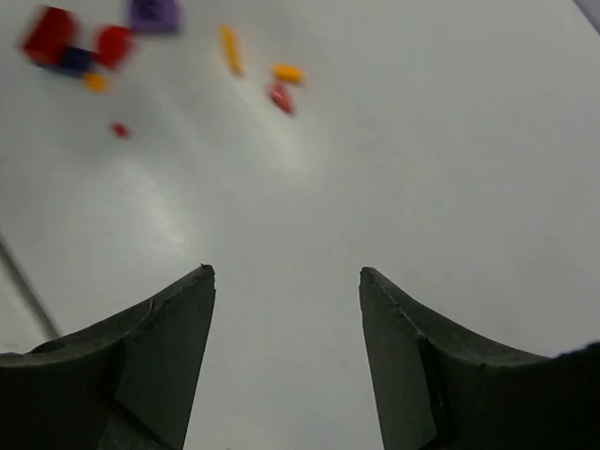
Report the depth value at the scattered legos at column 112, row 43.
45.1 cm

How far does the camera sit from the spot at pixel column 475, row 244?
43.0 cm

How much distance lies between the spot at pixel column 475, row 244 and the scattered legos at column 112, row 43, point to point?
46.8 cm

